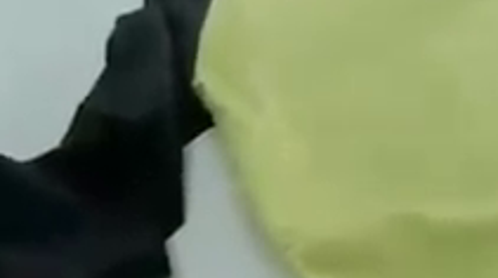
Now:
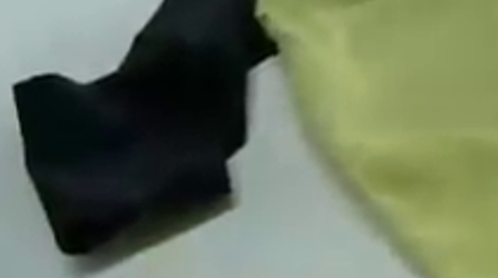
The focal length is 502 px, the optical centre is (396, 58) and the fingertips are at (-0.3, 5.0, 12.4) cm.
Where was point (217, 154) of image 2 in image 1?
[155, 236]
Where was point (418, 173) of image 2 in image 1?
[362, 253]
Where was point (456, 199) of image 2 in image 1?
out of view
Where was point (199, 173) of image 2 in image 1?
[138, 256]
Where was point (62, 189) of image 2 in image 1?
[10, 270]
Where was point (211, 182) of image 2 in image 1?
[151, 265]
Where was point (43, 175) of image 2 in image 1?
out of view
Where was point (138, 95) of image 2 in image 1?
[76, 174]
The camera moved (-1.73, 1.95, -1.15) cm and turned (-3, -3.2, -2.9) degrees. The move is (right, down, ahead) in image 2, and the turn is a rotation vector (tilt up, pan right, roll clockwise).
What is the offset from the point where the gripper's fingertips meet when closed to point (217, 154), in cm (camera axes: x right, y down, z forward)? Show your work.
In image 1: (155, 236)
Lens distortion: too large to triangulate
Depth ≈ 21.6 cm
Right of the camera ≈ -8.2 cm
Down from the camera ≈ 4.4 cm
Offset = (right, down, depth) - fingertips = (-8.2, 4.4, 21.6) - (-0.3, 5.0, 12.4) = (-7.9, -0.6, 9.2) cm
Between the fingers? no
